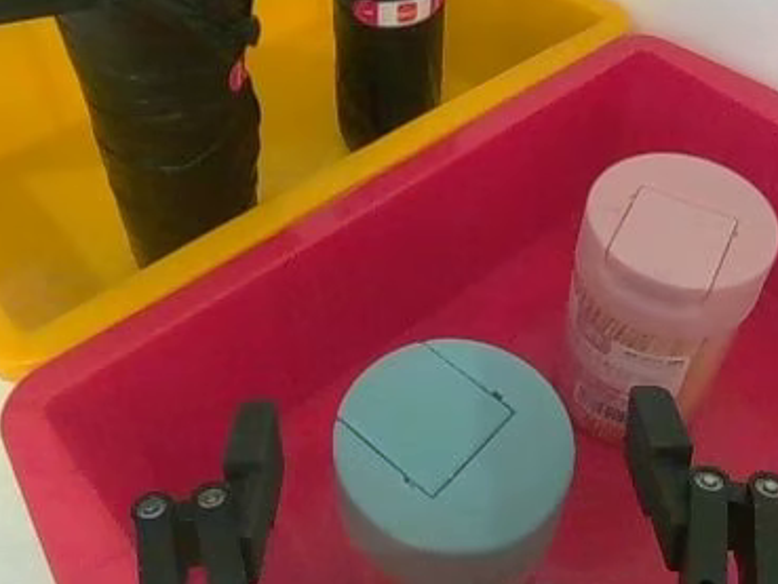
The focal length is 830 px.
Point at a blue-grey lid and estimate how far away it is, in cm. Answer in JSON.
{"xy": [448, 502], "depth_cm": 15.5}
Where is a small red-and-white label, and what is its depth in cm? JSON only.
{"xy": [395, 9], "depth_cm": 28.6}
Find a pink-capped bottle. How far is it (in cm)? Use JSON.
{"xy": [669, 277], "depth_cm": 19.8}
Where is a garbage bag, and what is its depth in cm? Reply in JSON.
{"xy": [173, 127], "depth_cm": 22.6}
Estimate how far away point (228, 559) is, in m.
0.14
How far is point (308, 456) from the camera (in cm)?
25.3
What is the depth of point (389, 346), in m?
0.28
